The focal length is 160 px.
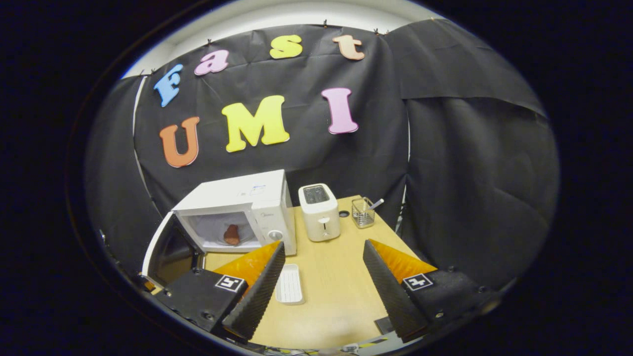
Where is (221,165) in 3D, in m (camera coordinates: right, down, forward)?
(-0.522, -0.081, 0.756)

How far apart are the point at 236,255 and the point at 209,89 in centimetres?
96.7

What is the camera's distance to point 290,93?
75.0cm

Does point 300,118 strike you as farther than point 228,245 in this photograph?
Yes

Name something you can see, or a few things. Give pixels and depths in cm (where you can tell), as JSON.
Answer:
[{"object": "utensil", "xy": [377, 205]}, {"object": "white toaster", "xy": [321, 211], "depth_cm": 49.6}, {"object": "small white tray", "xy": [288, 283], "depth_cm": 35.4}, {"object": "white microwave", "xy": [256, 198], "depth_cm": 42.0}]

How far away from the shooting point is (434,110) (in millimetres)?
599

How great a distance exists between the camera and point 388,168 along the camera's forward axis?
0.960 metres

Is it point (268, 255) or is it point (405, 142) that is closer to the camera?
point (268, 255)

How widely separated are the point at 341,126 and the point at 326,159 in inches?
8.99

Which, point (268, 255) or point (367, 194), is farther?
point (367, 194)

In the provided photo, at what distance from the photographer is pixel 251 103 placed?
0.730 metres

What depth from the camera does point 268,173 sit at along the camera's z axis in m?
0.621

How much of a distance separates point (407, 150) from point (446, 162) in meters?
0.338

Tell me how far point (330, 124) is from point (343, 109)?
12.7 cm

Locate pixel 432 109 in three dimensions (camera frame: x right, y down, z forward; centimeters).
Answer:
(63.0, -42.9, 61.8)

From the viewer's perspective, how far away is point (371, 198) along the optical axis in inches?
39.63

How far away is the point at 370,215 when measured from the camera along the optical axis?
59.1 cm

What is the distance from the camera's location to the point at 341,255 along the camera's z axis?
467 mm
